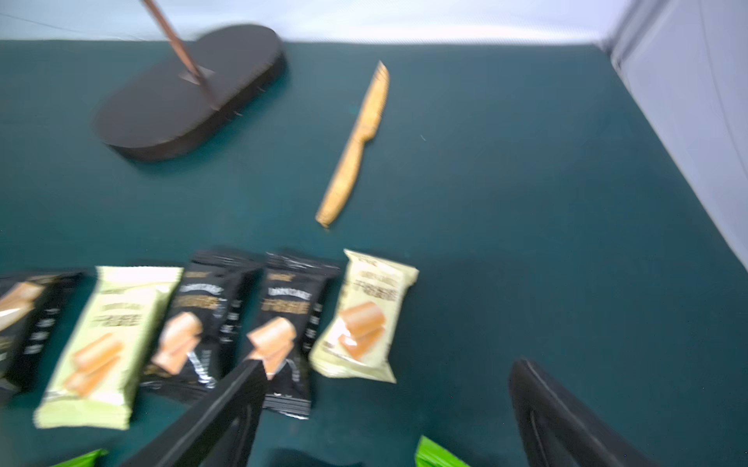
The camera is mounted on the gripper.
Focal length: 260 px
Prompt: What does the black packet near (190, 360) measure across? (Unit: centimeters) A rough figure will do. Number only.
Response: 5

